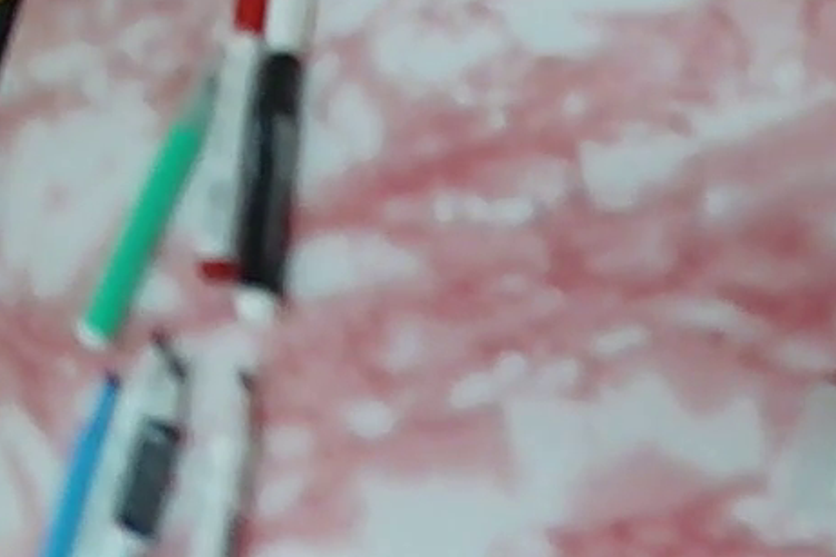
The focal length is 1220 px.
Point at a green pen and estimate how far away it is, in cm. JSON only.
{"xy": [140, 240], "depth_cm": 48.3}
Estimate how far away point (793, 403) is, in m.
0.334
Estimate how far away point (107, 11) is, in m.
0.574
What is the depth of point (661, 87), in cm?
39.6
